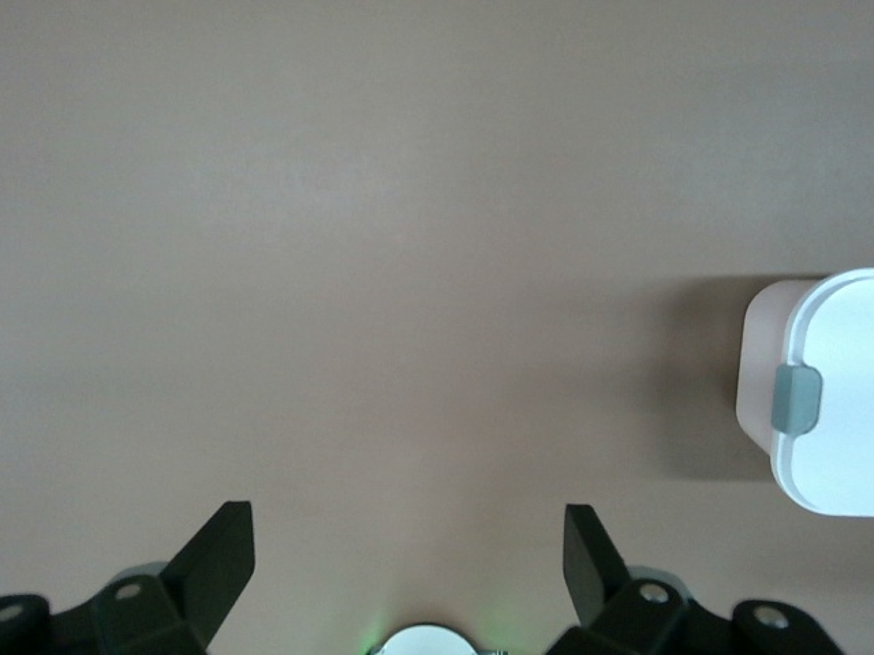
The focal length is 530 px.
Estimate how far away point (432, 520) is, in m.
0.701
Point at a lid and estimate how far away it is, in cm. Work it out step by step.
Pixel: (824, 389)
Opposite edges: (822, 281), (822, 512)
Span in the image = 512 - 281 = 231 px
Actual span: about 22.4 cm
Distance from the camera = focal length * actual span / span in the image = 530 * 22.4 / 231 = 51.4 cm
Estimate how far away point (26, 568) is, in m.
0.753
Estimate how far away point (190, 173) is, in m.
0.632
